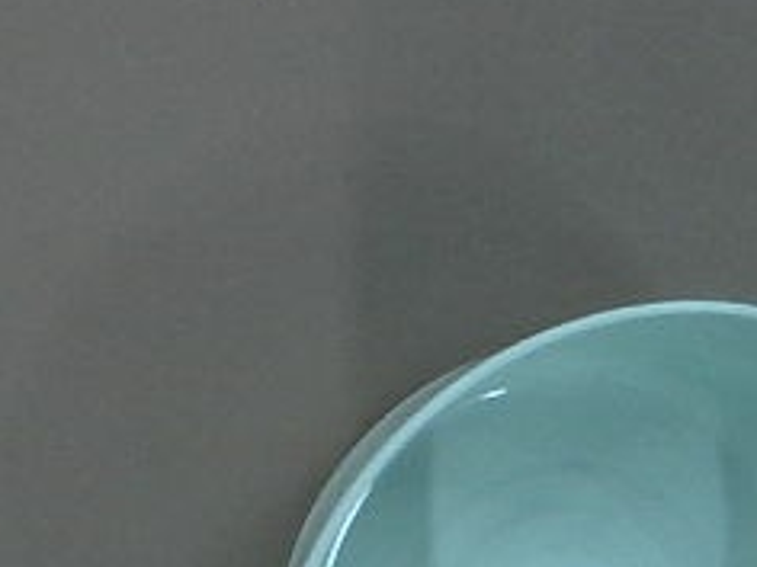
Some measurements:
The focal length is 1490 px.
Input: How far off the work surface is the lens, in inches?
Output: It's 9.4 inches up.
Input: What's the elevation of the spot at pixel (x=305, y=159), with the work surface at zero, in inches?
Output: Its height is 0.0 inches.
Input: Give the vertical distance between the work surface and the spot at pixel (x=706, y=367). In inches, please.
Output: It's 1.0 inches up.
